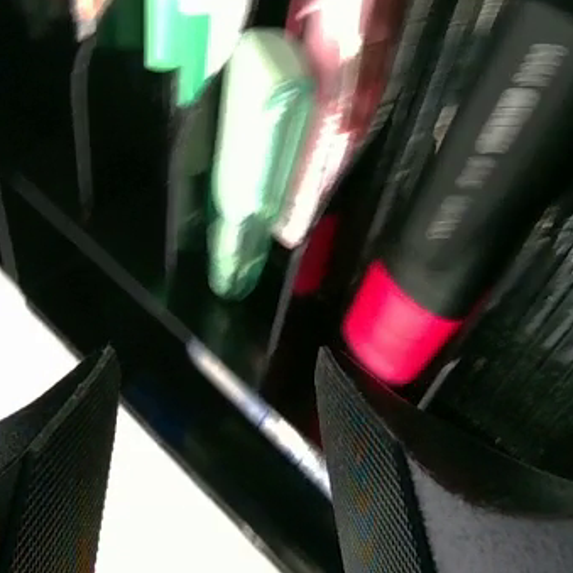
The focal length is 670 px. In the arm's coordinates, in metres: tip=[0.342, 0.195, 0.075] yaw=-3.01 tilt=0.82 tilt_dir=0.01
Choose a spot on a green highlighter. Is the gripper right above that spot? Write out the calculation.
Green highlighter: pixel (266, 105)
Going straight down, the gripper lands at: (384, 231)
Error right in the picture: about -0.021 m
Error up in the picture: about 0.039 m
Picture right, in the arm's axes = (cos(yaw), sin(yaw)) = (cos(-3.01), sin(-3.01)) = (-0.991, -0.131)
Picture up, in the arm's axes = (-sin(yaw), cos(yaw)) = (0.131, -0.991)
Move = error right * picture right + error up * picture up = -0.021 * (-0.991, -0.131) + 0.039 * (0.131, -0.991) = (0.026, -0.036) m
New position = tip + move = (0.342, 0.195) + (0.026, -0.036) = (0.368, 0.159) m
Distance to move = sqrt(0.026^2 + (-0.036)^2) = 0.044 m
Lined up (within 0.02 m)? 0.044 >= 0.02, so no
